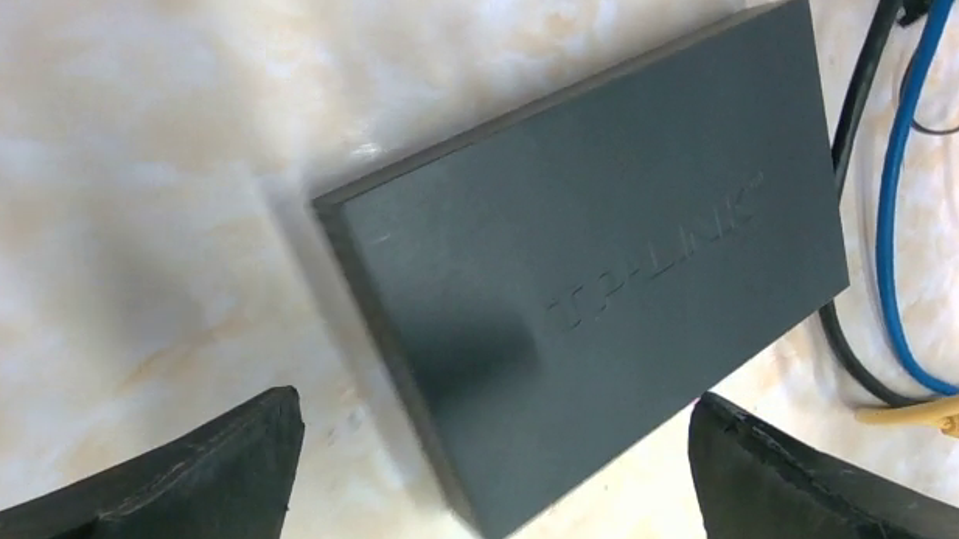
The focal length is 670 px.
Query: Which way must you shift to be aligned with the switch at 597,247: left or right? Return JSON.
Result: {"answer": "right"}
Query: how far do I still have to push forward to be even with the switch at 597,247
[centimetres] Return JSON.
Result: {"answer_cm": 4.8}
